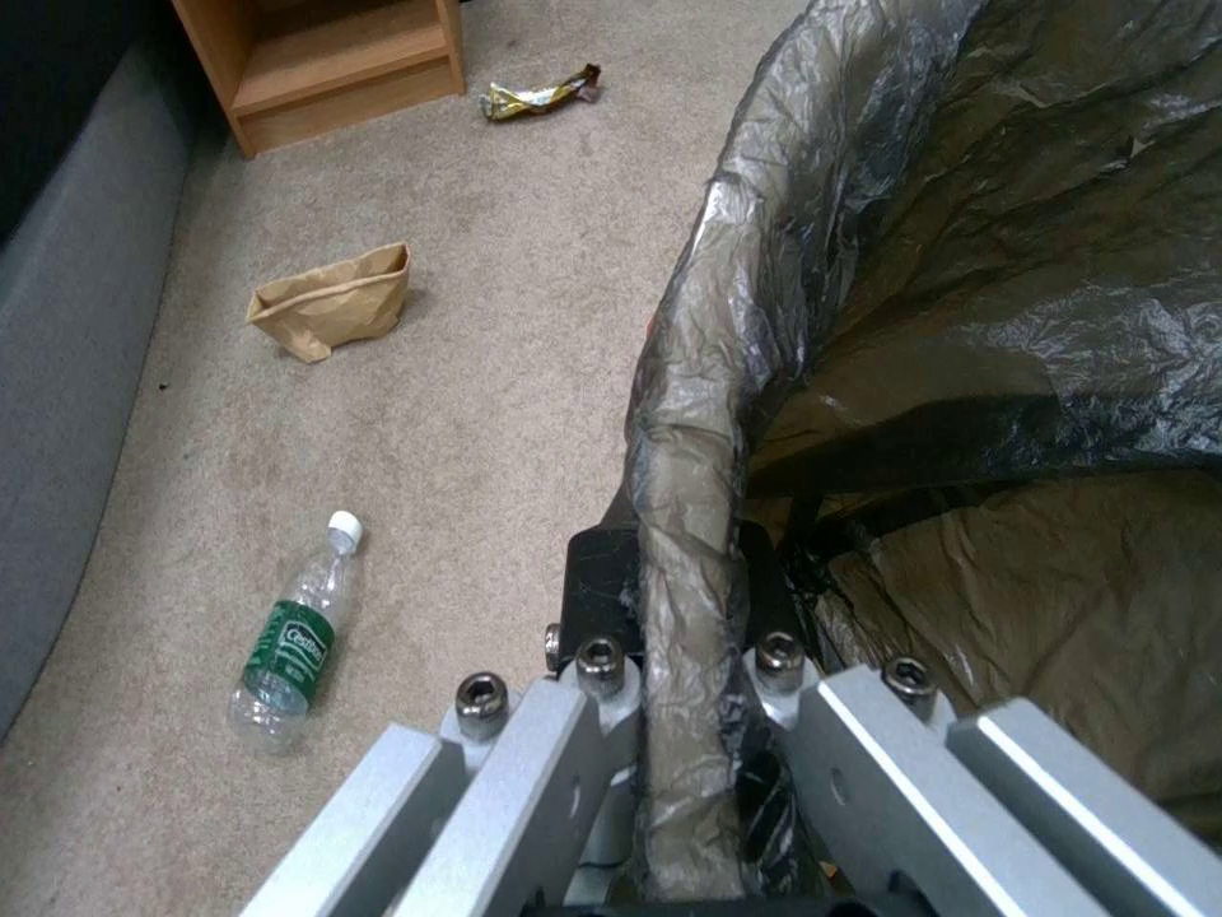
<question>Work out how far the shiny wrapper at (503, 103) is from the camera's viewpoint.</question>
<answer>Maybe 96.2 centimeters.</answer>
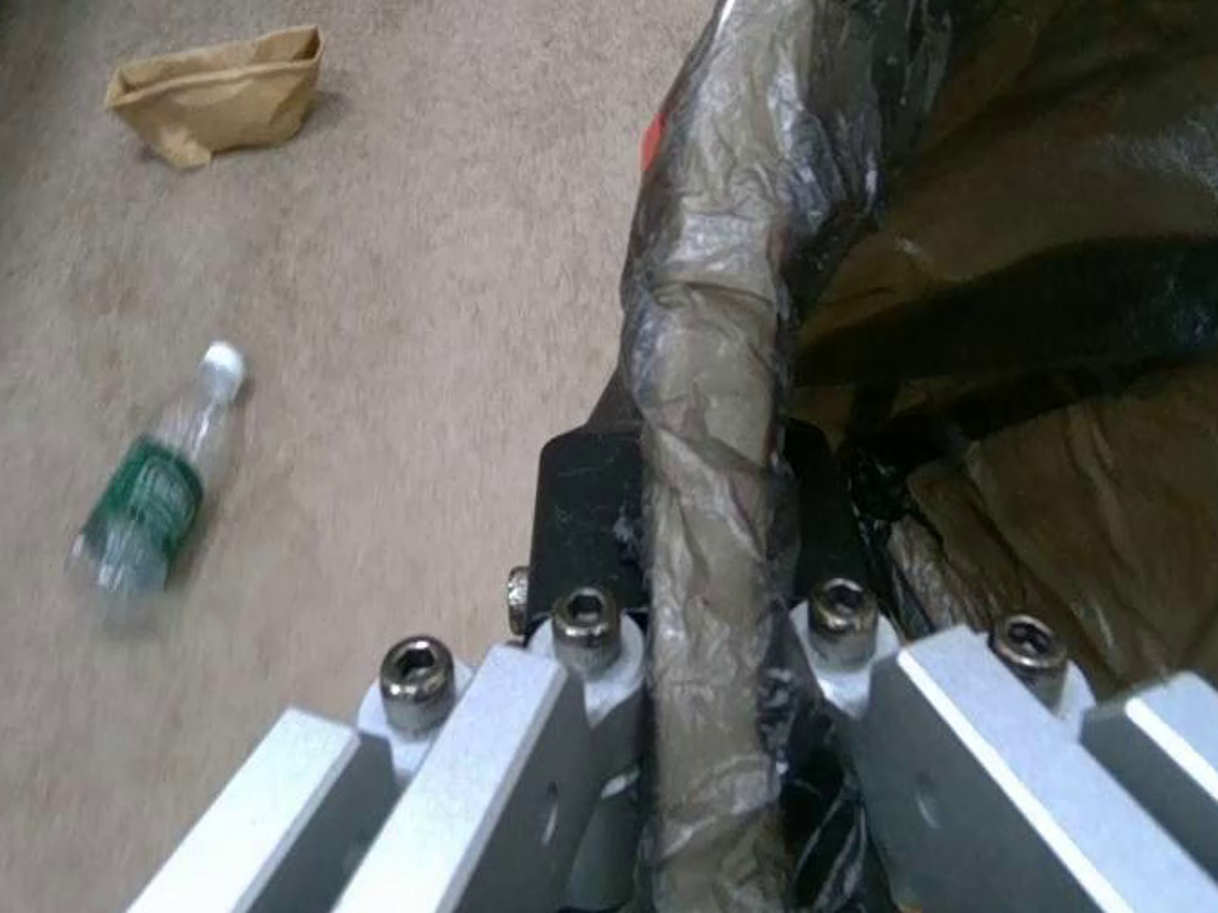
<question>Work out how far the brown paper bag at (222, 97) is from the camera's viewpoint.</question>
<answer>Maybe 79.7 centimeters.</answer>
